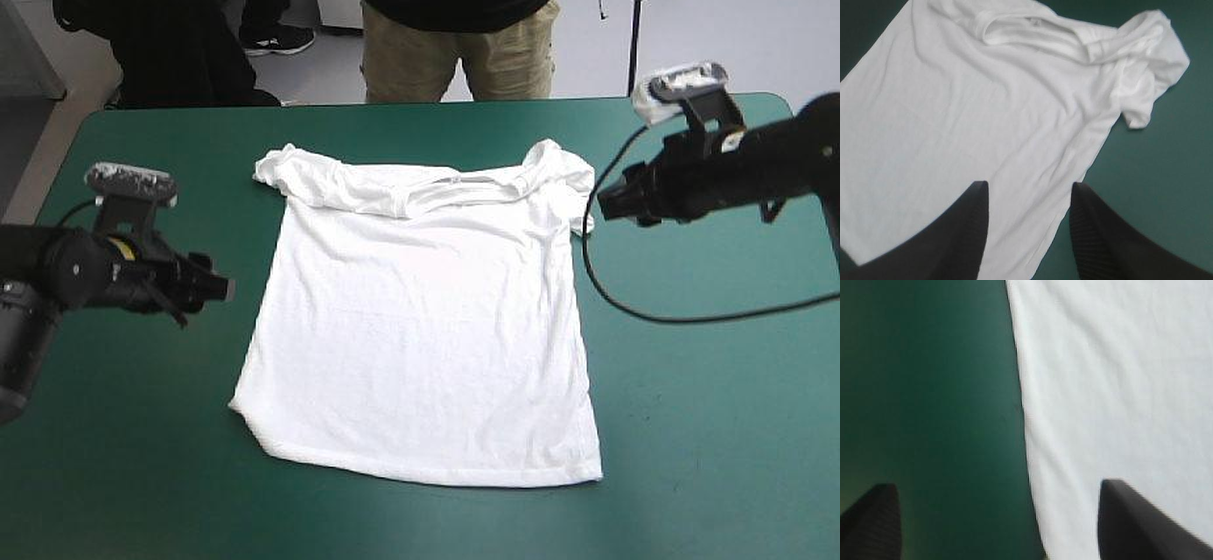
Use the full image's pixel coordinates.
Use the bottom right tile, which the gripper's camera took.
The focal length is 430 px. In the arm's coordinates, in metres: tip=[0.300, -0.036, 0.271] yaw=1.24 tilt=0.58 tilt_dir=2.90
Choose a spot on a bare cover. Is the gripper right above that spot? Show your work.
Bare cover: pixel (849, 341)
Spot straight below the gripper: (1014, 498)
Error right in the image ≈ -0.127 m
Error up in the image ≈ 0.127 m
Image right, in the arm's axes = (cos(yaw), sin(yaw)) = (cos(1.24), sin(1.24)) = (0.325, 0.946)
Image up, in the arm's axes = (-sin(yaw), cos(yaw)) = (-0.946, 0.325)
Move = error right * image right + error up * image up = -0.127 * (0.325, 0.946) + 0.127 * (-0.946, 0.325) = (-0.161, -0.079) m
New position = tip + move = (0.300, -0.036) + (-0.161, -0.079) = (0.139, -0.115) m
Length of the move = sqrt((-0.161)^2 + (-0.079)^2) = 0.179 m
Lined up (within 0.02 m)? 0.179 >= 0.02, so no
